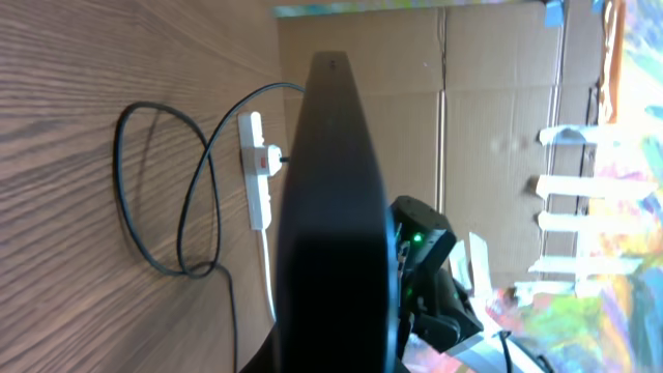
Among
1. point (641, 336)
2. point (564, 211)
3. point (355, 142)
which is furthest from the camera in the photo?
point (641, 336)

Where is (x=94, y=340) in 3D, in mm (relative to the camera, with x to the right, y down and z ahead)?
(-168, 108, 236)

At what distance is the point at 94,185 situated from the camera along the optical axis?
0.242m

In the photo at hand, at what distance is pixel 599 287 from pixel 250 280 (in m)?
1.088

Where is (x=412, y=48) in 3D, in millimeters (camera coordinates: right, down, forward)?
(214, -370, 892)

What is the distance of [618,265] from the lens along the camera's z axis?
101.9cm

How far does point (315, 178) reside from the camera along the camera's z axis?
0.193 feet

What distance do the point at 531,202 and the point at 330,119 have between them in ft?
3.538

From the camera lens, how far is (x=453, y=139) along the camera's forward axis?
0.946m

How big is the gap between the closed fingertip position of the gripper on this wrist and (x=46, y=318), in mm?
206

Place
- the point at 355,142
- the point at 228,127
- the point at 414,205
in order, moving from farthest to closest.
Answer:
the point at 228,127 → the point at 414,205 → the point at 355,142

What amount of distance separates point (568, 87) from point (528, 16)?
219 millimetres

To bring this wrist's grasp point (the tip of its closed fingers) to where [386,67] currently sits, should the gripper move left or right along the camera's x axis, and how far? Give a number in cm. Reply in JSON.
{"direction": "right", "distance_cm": 14.8}

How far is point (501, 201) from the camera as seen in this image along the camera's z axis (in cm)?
98.4

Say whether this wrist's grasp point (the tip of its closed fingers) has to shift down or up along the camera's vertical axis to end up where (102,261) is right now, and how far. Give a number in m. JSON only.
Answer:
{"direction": "down", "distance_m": 0.021}

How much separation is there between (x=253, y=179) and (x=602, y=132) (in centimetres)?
95.7

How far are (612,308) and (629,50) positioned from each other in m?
0.771

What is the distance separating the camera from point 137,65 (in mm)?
296

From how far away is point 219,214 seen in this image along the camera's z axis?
0.446 meters

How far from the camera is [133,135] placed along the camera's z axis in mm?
286

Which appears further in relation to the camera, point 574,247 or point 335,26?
point 574,247

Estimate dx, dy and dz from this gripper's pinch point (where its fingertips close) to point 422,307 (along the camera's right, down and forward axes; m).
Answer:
(0.092, 0.088, 0.246)

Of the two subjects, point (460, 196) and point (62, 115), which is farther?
point (460, 196)

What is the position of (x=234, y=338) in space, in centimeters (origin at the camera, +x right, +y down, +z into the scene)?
(-1.9, 2.9, 6.5)

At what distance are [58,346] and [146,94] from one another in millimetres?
210

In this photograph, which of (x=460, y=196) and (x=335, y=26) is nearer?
(x=335, y=26)

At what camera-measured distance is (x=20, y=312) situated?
0.185 m
